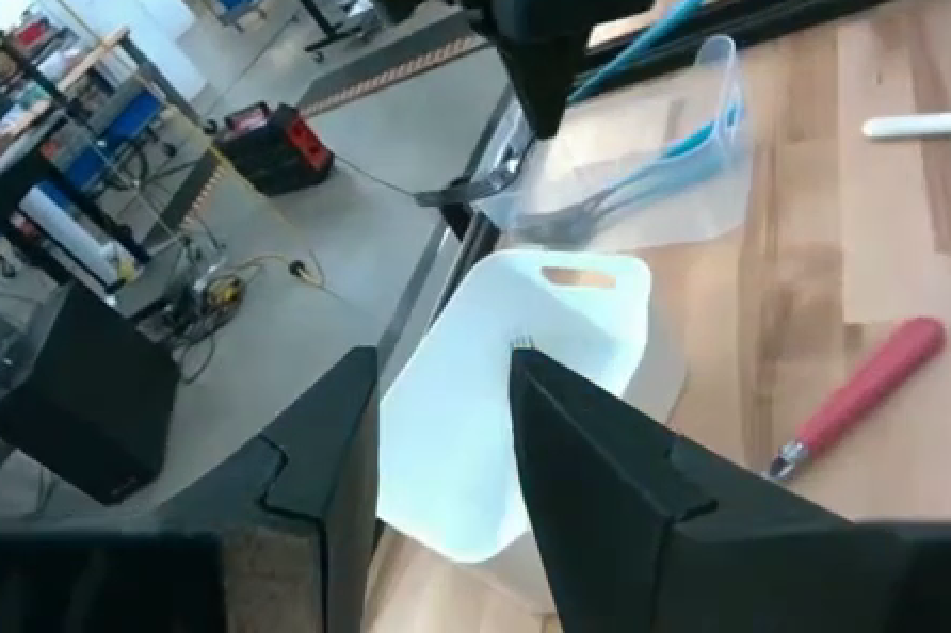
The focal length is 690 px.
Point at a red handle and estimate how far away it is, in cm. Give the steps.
Location: (915, 344)
Endpoints: (801, 439), (938, 322)
Apparent size = √((938 - 801)² + (439 - 322)²) = 180 px
True size ≈ 9.1 cm
Depth = focal length × true size / apparent size = 690 × 9.1 / 180 = 34.9 cm
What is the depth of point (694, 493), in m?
0.062
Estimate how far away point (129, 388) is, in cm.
244.1
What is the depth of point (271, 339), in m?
2.544
